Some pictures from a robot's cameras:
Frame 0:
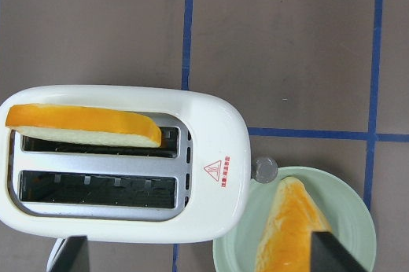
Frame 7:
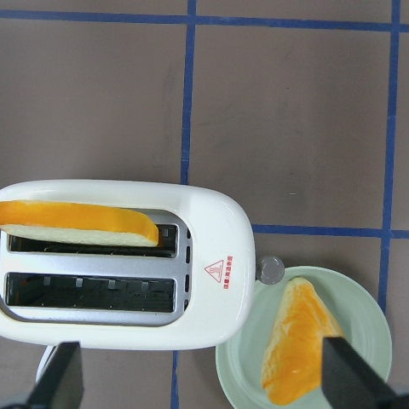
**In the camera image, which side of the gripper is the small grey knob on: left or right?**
Right.

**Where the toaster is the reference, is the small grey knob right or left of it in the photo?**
Right.

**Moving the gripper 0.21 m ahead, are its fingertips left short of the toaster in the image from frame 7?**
No.

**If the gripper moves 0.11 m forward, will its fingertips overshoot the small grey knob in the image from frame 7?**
No.

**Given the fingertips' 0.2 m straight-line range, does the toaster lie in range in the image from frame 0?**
Yes.

